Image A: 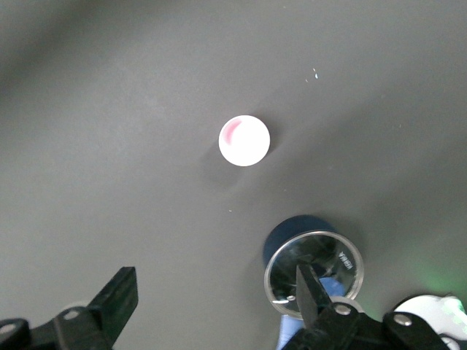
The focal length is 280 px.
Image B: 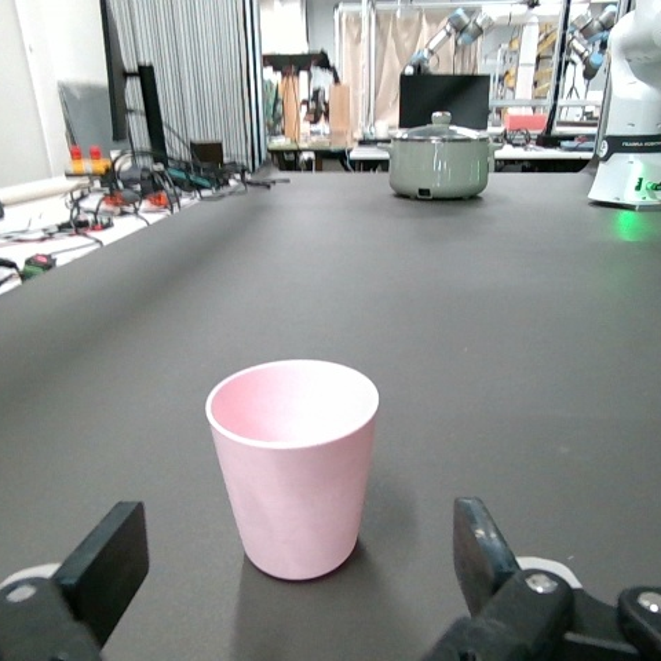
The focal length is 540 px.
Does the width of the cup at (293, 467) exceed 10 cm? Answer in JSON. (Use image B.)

{"value": false}

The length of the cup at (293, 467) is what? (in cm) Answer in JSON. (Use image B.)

{"value_cm": 10.2}

